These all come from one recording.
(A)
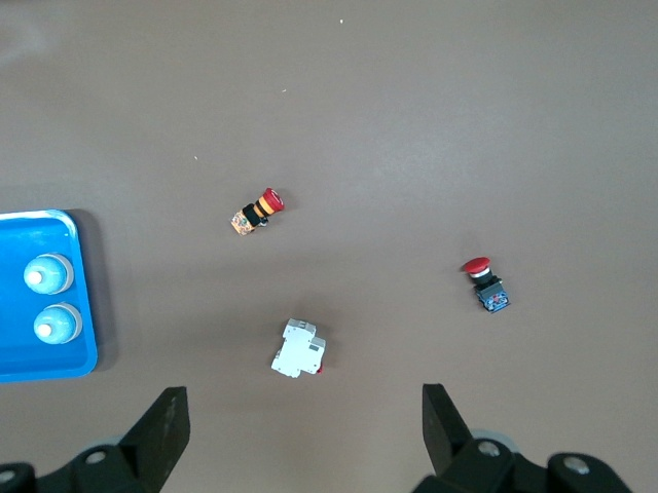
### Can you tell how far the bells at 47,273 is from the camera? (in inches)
23.4 inches

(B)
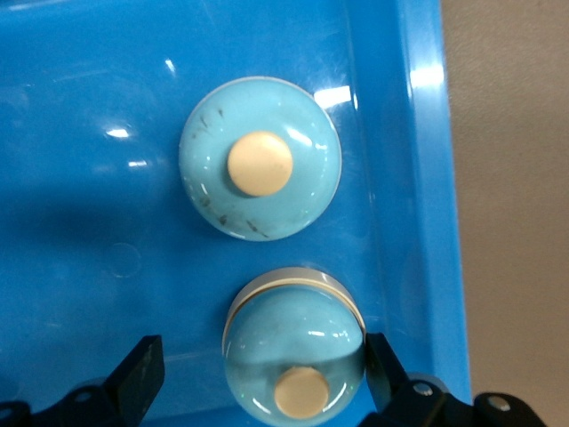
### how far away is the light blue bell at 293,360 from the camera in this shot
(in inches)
4.9 inches

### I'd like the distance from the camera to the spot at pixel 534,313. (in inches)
6.6 inches

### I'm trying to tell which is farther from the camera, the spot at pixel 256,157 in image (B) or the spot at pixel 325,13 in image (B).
the spot at pixel 325,13 in image (B)

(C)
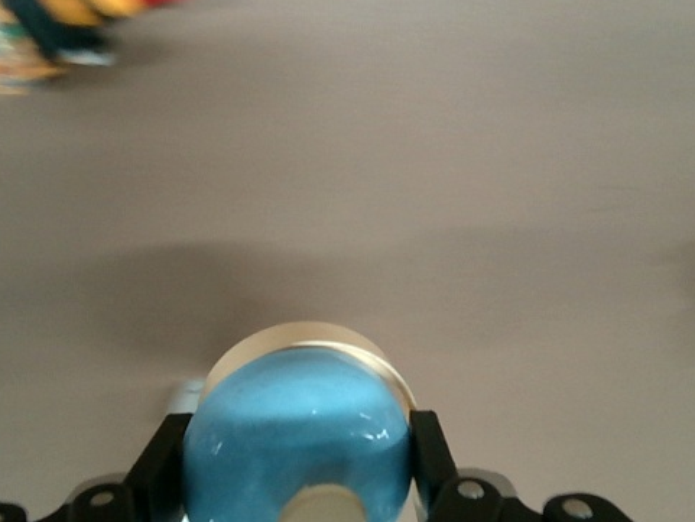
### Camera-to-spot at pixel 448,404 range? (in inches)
11.8 inches

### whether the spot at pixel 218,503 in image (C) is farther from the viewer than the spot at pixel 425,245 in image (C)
no

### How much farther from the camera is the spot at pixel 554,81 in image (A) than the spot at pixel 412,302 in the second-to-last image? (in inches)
16.7 inches

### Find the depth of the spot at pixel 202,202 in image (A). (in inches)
23.9 inches

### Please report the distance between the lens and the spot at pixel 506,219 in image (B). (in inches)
6.2 inches

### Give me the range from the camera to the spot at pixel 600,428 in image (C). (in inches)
12.7 inches

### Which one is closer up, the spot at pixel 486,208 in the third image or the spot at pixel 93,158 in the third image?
the spot at pixel 93,158 in the third image

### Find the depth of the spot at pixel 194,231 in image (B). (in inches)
6.0 inches

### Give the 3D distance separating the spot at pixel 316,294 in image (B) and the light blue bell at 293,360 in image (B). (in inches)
1.1 inches

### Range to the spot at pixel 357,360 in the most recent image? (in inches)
5.7 inches

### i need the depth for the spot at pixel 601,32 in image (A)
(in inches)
21.7 inches

